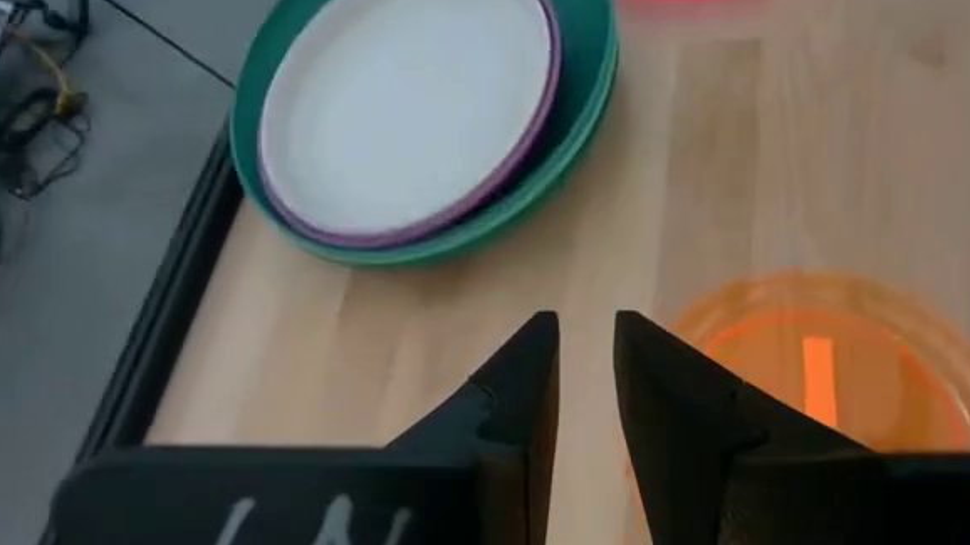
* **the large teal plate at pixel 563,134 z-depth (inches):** 11
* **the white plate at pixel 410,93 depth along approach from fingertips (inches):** 10
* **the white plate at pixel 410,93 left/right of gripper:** left
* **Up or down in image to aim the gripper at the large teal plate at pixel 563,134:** up
